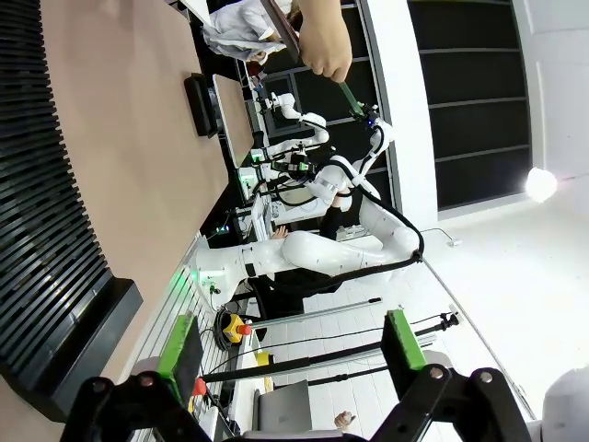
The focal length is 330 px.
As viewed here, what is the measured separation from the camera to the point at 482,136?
493.4cm

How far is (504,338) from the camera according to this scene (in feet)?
9.533

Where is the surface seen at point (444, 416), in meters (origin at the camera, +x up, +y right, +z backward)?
(-0.068, 0.053, -0.097)

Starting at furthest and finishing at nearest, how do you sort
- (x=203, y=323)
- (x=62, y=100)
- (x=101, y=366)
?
1. (x=203, y=323)
2. (x=62, y=100)
3. (x=101, y=366)

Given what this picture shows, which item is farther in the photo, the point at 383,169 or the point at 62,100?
the point at 383,169

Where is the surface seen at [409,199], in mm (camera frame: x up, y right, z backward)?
(425, 1847, -5099)

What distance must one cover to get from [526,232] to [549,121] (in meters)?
1.984

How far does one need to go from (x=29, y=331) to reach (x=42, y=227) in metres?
0.088

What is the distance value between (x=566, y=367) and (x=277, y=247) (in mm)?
3293

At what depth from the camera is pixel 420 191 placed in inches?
199.11

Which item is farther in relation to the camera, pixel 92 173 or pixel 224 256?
pixel 224 256

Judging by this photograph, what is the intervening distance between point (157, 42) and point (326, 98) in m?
4.432

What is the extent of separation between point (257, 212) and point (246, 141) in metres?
0.635

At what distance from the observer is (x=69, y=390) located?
0.607ft

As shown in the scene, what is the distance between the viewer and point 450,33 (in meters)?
4.252

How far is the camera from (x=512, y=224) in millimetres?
4681

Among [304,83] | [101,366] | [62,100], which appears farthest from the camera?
[304,83]

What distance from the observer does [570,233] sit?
392.9 cm

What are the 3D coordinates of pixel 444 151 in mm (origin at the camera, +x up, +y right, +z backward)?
(1228, 2470, -5036)

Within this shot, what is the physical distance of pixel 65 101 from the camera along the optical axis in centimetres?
30.3

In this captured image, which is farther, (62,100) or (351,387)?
(351,387)

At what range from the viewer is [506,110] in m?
4.732

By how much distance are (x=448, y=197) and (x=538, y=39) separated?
129.53 inches
